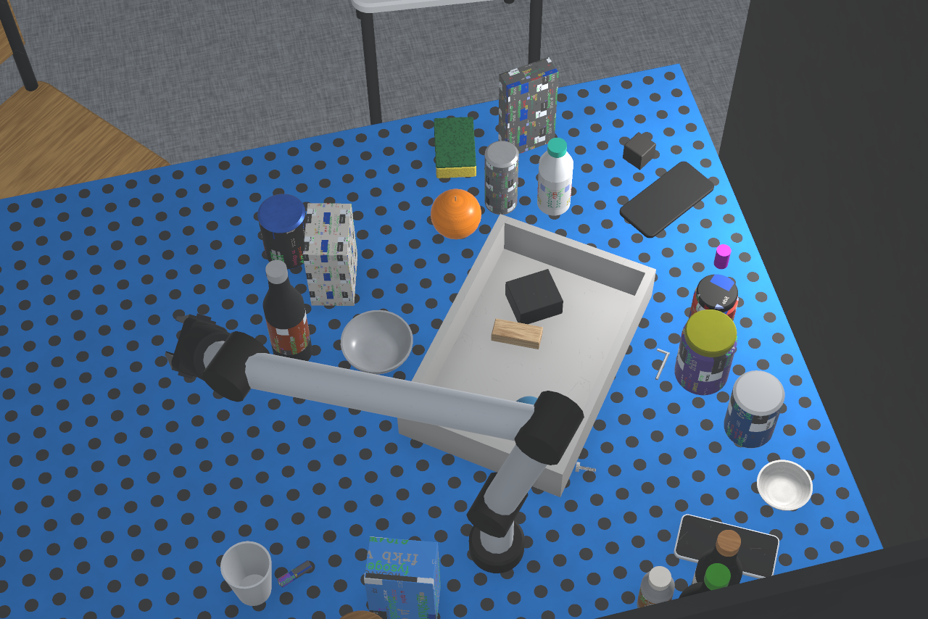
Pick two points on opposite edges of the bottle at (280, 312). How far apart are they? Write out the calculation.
True size: about 5.8 cm
Opposite edges: (265, 315), (304, 308)
Apparent size = sqrt((304 - 265)^2 + (315 - 308)^2) = 40 px
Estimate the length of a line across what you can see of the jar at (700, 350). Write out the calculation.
True size: about 7.8 cm
Opposite edges: (679, 345), (732, 359)
Apparent size = sqrt((732 - 679)^2 + (359 - 345)^2) = 55 px
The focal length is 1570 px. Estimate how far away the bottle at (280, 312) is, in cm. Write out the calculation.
Depth = focal length * true size / apparent size = 1570 * 5.8 / 40 = 227.7 cm
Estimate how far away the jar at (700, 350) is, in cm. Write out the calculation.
Depth = focal length * true size / apparent size = 1570 * 7.8 / 55 = 222.7 cm
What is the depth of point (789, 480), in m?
2.291
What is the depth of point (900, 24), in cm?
209.0
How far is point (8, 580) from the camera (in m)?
2.226
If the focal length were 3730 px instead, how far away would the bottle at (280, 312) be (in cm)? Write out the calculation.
Depth = focal length * true size / apparent size = 3730 * 5.8 / 40 = 540.9 cm
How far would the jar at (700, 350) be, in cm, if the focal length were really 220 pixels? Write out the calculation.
Depth = focal length * true size / apparent size = 220 * 7.8 / 55 = 31.2 cm
